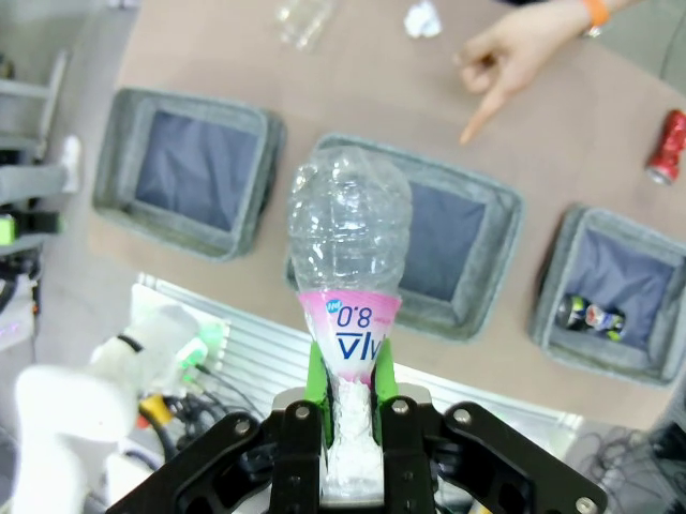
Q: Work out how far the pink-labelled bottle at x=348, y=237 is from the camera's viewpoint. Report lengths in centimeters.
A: around 13 cm
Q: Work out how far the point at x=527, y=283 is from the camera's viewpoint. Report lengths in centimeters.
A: around 55 cm
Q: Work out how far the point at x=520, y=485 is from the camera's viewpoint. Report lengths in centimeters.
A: around 8 cm
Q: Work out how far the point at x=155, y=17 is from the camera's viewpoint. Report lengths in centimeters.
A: around 56 cm
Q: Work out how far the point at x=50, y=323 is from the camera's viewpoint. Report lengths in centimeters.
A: around 186 cm
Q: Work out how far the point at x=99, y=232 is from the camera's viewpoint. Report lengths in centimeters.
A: around 66 cm
